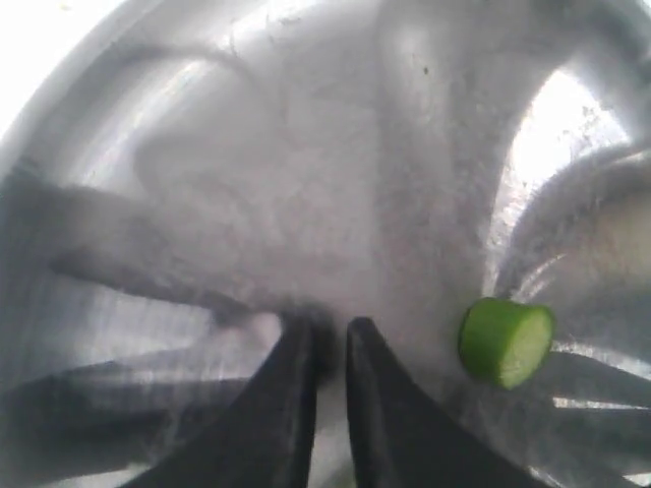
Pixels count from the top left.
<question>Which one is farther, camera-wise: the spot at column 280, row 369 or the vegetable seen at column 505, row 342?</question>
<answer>Of the spot at column 280, row 369 and the vegetable seen at column 505, row 342, the one sitting further away is the vegetable seen at column 505, row 342.</answer>
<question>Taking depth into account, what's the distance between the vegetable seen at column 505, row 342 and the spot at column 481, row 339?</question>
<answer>A string stretched from the vegetable seen at column 505, row 342 to the spot at column 481, row 339 would measure 7 millimetres.</answer>
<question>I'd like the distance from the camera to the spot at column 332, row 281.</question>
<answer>The distance between the lens and the spot at column 332, row 281 is 122 millimetres.</answer>
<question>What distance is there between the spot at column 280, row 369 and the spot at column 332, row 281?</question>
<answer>The segment joining the spot at column 280, row 369 and the spot at column 332, row 281 has a length of 33 millimetres.</answer>
